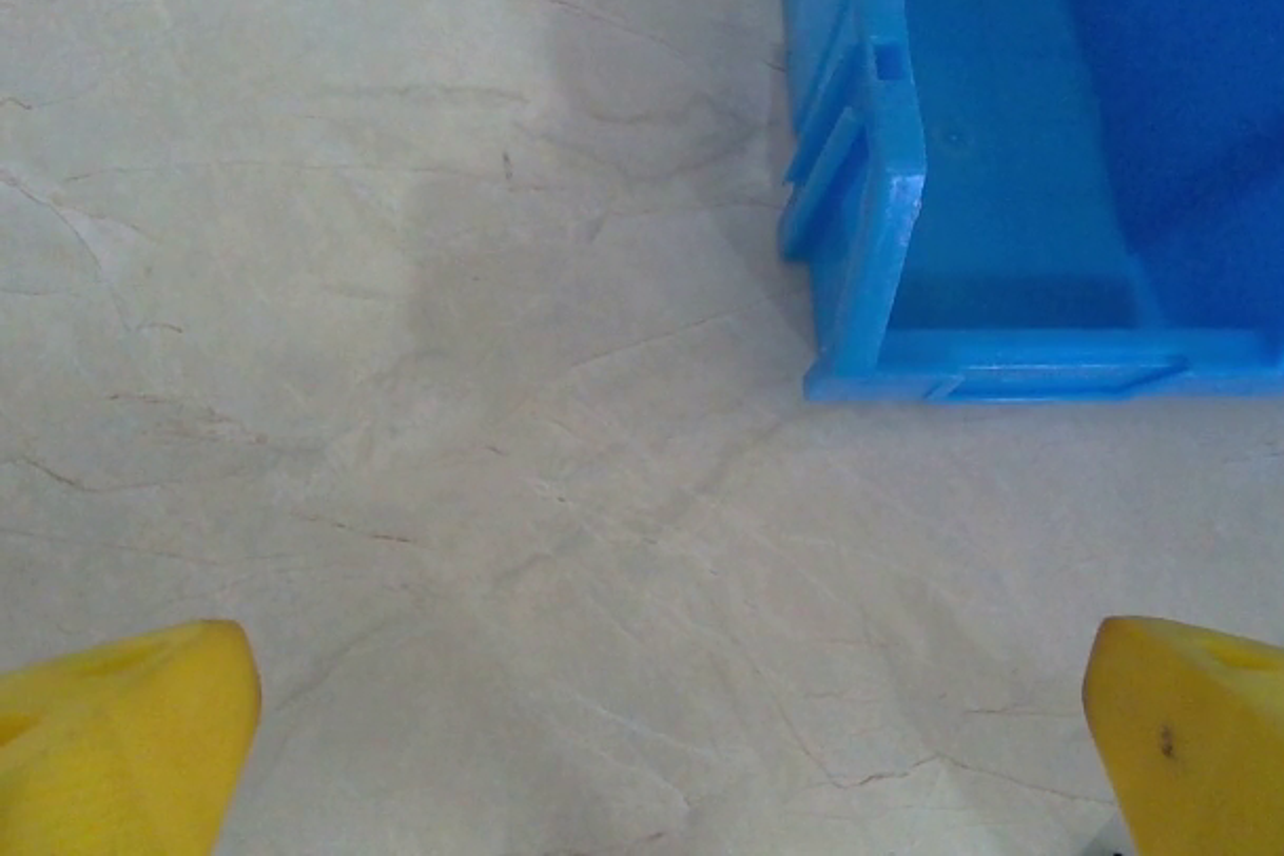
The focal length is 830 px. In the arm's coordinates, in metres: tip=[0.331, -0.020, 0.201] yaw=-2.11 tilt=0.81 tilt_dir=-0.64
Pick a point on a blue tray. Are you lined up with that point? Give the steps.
Blue tray: pixel (1070, 55)
Where the gripper would land, going straight down: (605, 660)
Error right in the image ≈ 0.191 m
Error up in the image ≈ 0.238 m
Image right, in the arm's axes = (cos(yaw), sin(yaw)) = (cos(-2.11), sin(-2.11)) = (-0.513, -0.858)
Image up, in the arm's axes = (-sin(yaw), cos(yaw)) = (0.858, -0.513)
Move = error right * image right + error up * image up = 0.191 * (-0.513, -0.858) + 0.238 * (0.858, -0.513) = (0.106, -0.286) m
Goal = tip + move = (0.331, -0.020) + (0.106, -0.286) = (0.437, -0.306) m
Length of the move = sqrt(0.106^2 + (-0.286)^2) = 0.305 m
Lined up (within 0.02 m)? 0.305 >= 0.02, so no
